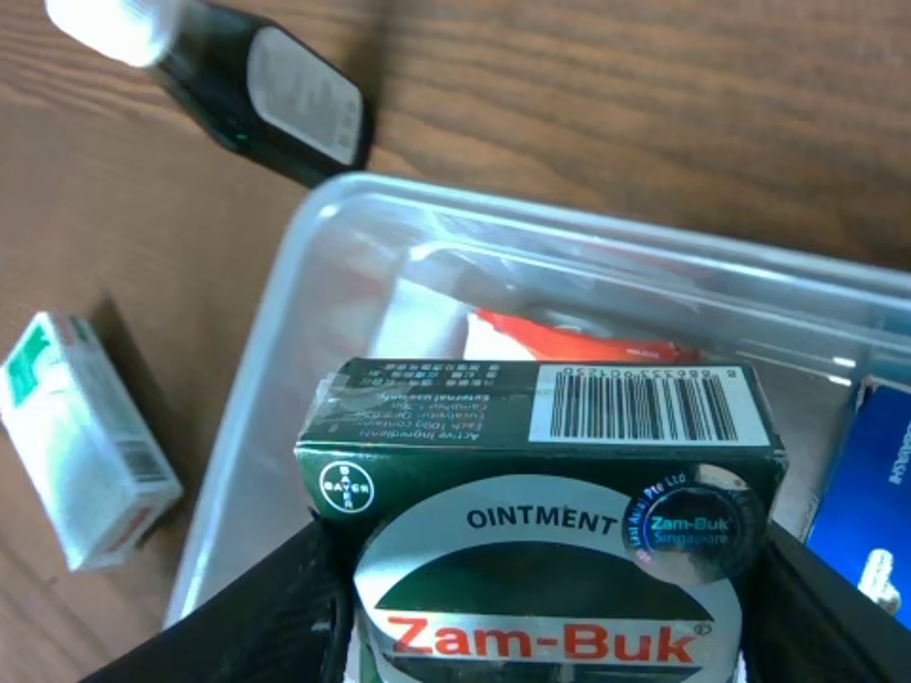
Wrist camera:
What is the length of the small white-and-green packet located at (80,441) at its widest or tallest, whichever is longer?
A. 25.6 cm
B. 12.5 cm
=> B.
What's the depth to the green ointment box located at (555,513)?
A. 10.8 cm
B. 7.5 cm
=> B.
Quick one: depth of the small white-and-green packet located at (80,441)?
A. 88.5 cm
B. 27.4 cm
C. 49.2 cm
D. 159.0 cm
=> B.
